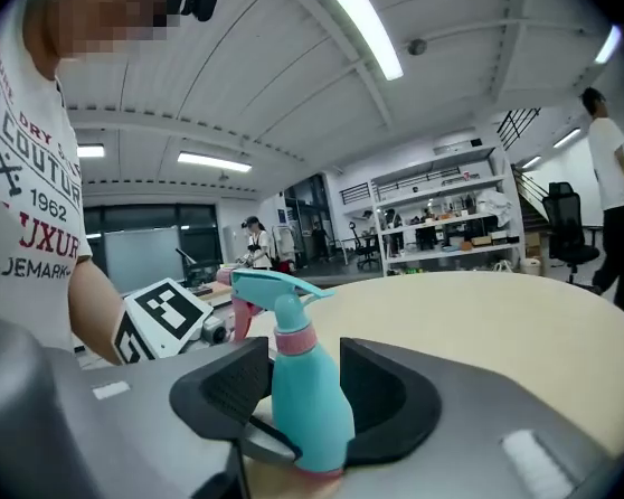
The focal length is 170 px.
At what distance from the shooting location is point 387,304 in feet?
1.601

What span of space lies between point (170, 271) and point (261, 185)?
3000mm

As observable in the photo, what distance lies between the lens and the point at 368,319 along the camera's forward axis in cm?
42.5

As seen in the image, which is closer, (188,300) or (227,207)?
(188,300)

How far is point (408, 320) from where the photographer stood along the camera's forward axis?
36.6cm

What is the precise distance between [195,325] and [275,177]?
4.304 meters

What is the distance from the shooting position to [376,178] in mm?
2348

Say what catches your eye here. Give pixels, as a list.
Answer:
- pink collar (296,341)

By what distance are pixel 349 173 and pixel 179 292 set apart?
25.843 ft

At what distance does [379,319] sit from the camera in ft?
1.349

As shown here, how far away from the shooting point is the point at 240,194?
4160 mm

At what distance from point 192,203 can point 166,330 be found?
453.4 cm

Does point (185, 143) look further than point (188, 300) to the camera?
Yes

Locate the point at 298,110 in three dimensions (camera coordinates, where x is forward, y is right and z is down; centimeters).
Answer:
(195.3, -17.4, -192.3)

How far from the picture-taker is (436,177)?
5553 millimetres

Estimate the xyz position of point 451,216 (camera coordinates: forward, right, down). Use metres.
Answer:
(1.848, 1.813, -0.436)

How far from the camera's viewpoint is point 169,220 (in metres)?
3.055

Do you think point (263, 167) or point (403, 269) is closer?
point (403, 269)
